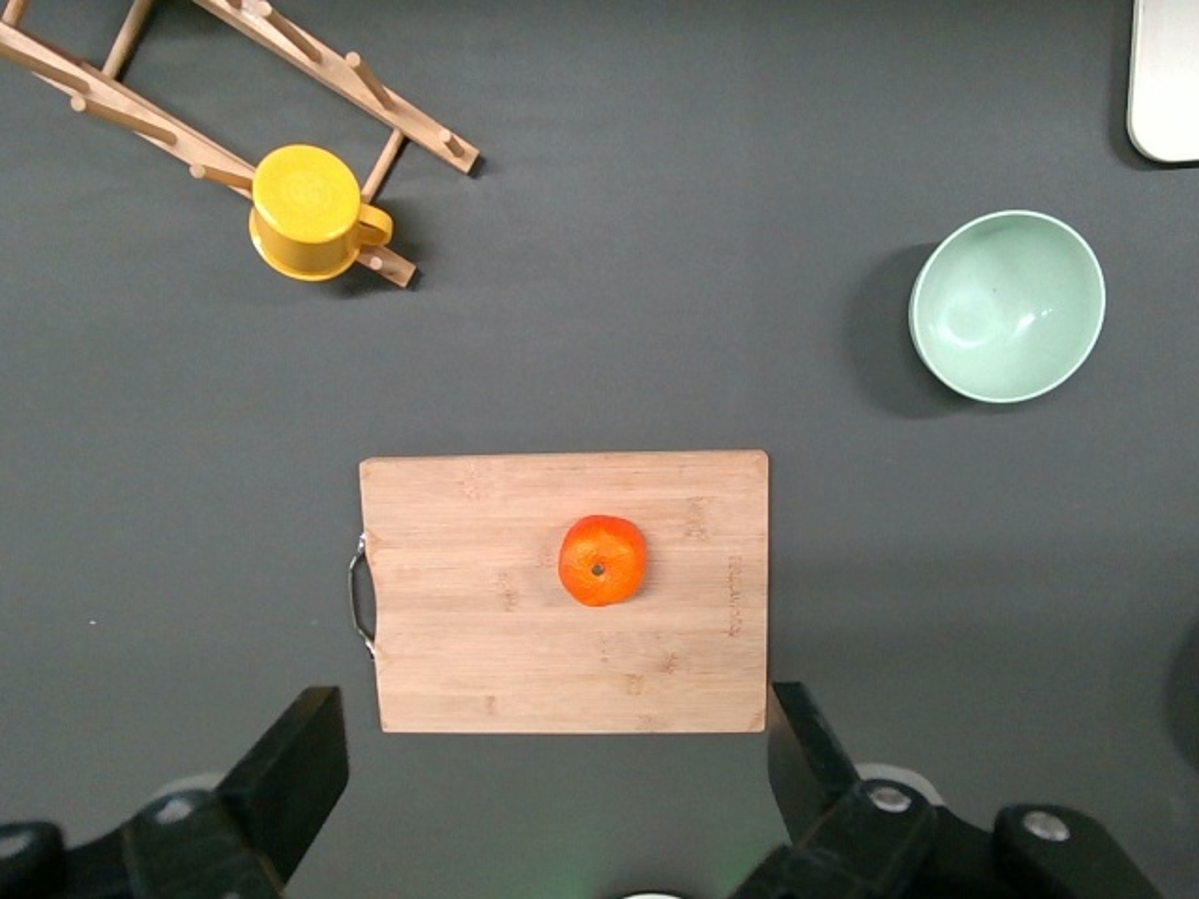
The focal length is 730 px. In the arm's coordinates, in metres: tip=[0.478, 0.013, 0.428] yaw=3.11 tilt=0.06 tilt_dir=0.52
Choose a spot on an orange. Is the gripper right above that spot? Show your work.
Orange: at (602, 557)
Spot straight below the gripper: (621, 471)
Offset right in the picture ≈ -0.013 m
Offset up in the picture ≈ -0.055 m
Picture right, in the arm's axes = (cos(yaw), sin(yaw)) = (cos(3.11), sin(3.11)) = (-1.000, 0.032)
Picture up, in the arm's axes = (-sin(yaw), cos(yaw)) = (-0.032, -1.000)
Move = offset right * picture right + offset up * picture up = -0.013 * (-1.000, 0.032) + (-0.055) * (-0.032, -1.000) = (0.015, 0.055) m
Target = tip + move = (0.478, 0.013) + (0.015, 0.055) = (0.493, 0.068) m
Distance to move = sqrt(0.015^2 + 0.055^2) = 0.057 m
Lined up (within 0.02 m)? 0.057 >= 0.02, so no
